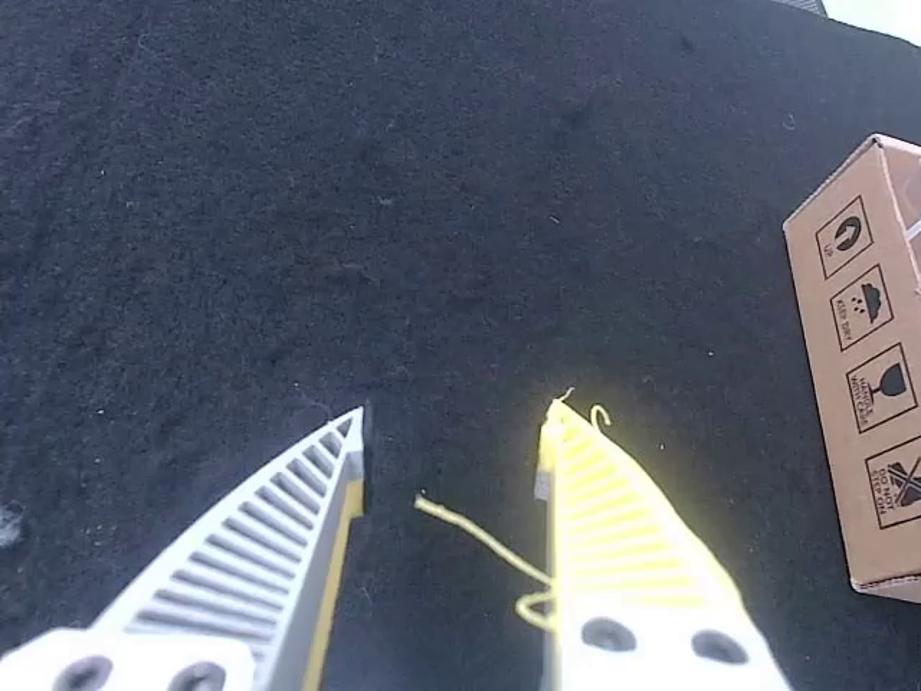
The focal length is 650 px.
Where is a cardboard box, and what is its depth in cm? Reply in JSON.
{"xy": [871, 359], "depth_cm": 21.8}
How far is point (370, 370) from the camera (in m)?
0.207
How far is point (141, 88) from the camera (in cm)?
24.5
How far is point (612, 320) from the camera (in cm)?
23.8
